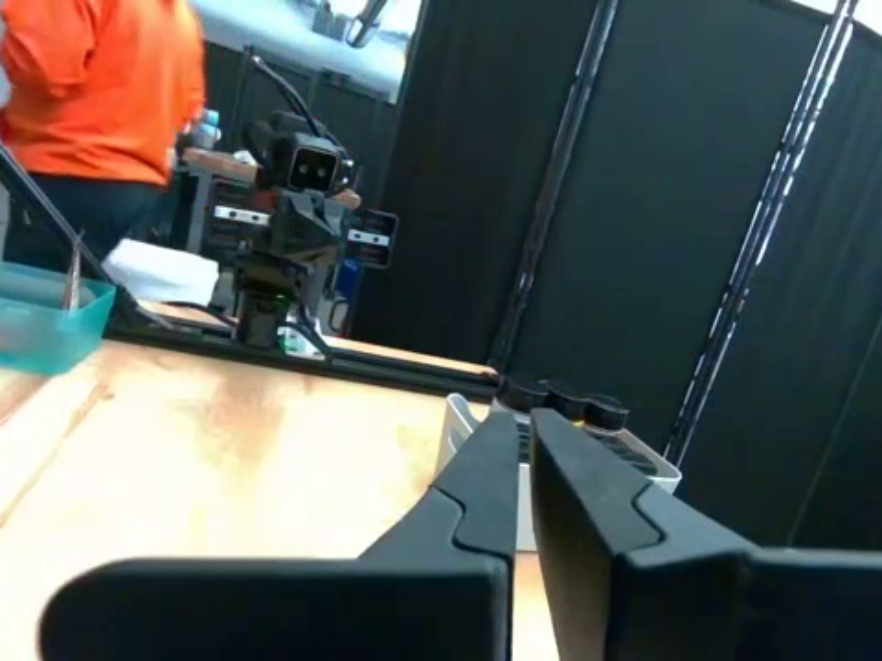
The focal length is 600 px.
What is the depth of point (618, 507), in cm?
6.9
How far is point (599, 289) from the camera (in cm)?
150.7
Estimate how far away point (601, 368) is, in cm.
156.9
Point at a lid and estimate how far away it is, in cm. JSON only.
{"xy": [520, 393], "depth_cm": 55.4}
